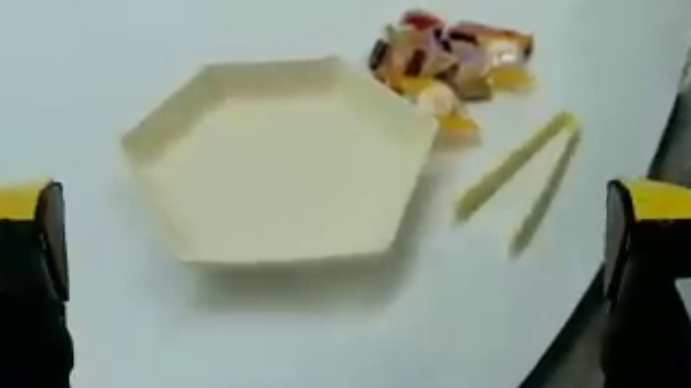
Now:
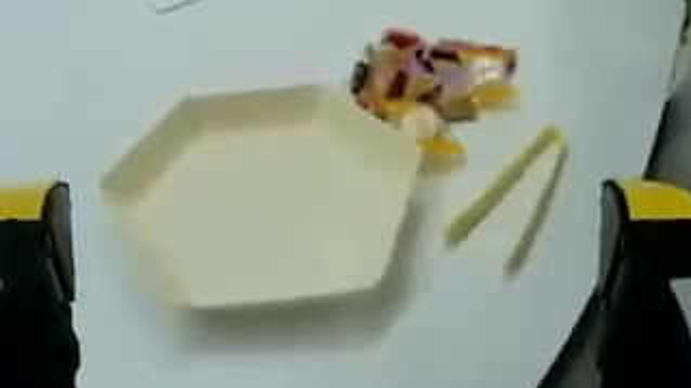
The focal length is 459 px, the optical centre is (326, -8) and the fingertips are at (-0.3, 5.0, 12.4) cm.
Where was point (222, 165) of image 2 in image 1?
[241, 130]
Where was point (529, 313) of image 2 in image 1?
[532, 291]
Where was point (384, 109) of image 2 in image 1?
[401, 84]
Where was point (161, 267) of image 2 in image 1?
[174, 225]
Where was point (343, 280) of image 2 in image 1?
[352, 243]
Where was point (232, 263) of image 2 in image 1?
[246, 223]
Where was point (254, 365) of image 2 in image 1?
[261, 324]
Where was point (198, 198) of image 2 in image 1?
[215, 160]
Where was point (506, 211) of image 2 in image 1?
[515, 189]
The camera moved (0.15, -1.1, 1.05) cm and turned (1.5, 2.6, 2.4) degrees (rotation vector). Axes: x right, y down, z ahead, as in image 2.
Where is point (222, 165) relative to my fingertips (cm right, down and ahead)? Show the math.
Same point in image 1: (241, 130)
Lens distortion: too large to triangulate
Depth ≈ 32.5 cm
Right of the camera ≈ -7.9 cm
Down from the camera ≈ 13.2 cm
From the fingertips = (right, down, depth) − fingertips = (-7.9, 13.2, 32.5) − (-0.3, 5.0, 12.4) = (-7.6, 8.2, 20.1) cm
Between the fingers? no
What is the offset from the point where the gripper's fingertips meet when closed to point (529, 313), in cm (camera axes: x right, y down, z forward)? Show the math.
Same point in image 1: (532, 291)
Lens distortion: too large to triangulate
Depth ≈ 19.7 cm
Right of the camera ≈ 11.7 cm
Down from the camera ≈ 18.5 cm
From the fingertips = (right, down, depth) − fingertips = (11.7, 18.5, 19.7) − (-0.3, 5.0, 12.4) = (12.0, 13.5, 7.3) cm
Between the fingers? no
